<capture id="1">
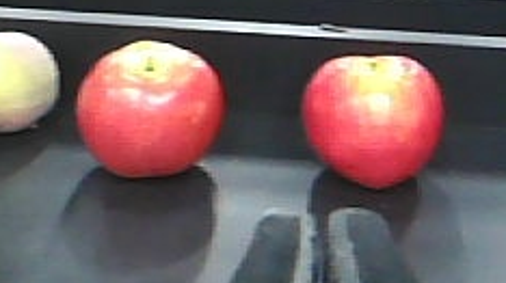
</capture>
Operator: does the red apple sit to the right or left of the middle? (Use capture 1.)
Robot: Right.
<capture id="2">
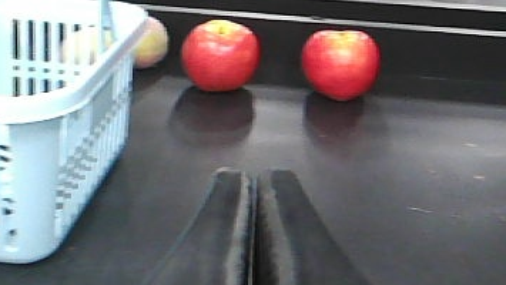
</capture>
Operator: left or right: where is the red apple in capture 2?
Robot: Right.
